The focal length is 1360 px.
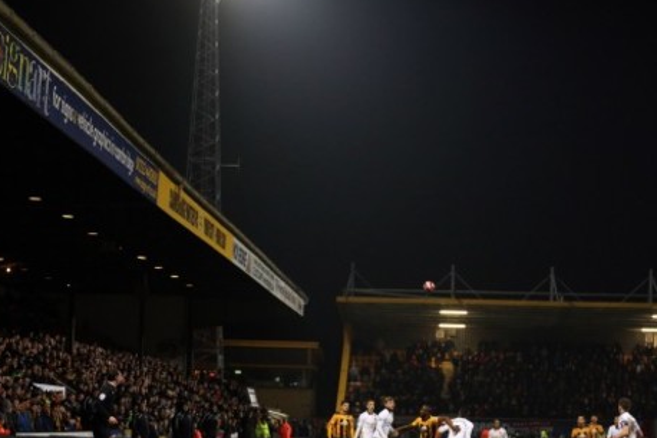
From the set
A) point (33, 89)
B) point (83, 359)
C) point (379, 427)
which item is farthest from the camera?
point (83, 359)

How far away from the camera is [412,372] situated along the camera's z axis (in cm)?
7594

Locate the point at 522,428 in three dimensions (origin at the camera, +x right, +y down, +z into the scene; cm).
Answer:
(1026, 1106, 7228)

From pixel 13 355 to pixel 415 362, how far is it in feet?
134

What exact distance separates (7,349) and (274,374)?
127ft

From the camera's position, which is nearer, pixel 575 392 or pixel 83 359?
pixel 83 359

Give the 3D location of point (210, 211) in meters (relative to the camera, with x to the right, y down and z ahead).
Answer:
(-3.84, -0.23, 43.93)

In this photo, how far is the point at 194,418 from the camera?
137 ft

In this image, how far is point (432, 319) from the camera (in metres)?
78.4

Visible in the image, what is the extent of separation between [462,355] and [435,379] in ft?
12.1

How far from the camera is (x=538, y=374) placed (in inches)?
3031

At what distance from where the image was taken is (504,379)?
75.9 meters

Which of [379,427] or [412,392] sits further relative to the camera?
[412,392]

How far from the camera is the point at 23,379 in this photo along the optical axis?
35.2 meters

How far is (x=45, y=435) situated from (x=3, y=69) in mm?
8996

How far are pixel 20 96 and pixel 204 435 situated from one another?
64.3ft

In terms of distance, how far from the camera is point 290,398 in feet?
249

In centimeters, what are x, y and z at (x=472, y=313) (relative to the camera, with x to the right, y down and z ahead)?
(795, 522, 7531)

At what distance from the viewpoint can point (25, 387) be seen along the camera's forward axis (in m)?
34.4

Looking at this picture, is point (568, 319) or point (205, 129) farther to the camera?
point (568, 319)

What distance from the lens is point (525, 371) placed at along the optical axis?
253 feet

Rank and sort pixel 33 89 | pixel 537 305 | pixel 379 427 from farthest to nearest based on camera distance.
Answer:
pixel 537 305, pixel 379 427, pixel 33 89

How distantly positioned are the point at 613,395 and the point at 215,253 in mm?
34023
